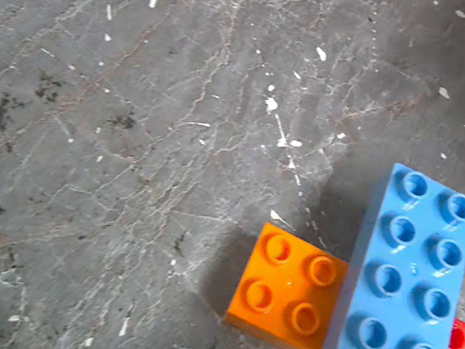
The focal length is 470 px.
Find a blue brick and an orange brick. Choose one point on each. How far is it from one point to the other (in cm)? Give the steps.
Blue brick: pixel (391, 326), depth ≈ 14.2 cm
Orange brick: pixel (282, 302), depth ≈ 15.8 cm
Gap across the image ≈ 3.2 cm
Depth gap = 15.8 - 14.2 = 1.6 cm
Straight-line distance = √(gap across the image² + depth gap²) = √(3.2² + 1.6²) = 3.6 cm
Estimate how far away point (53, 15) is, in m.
0.207
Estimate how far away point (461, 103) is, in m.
0.230
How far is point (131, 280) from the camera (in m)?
0.171
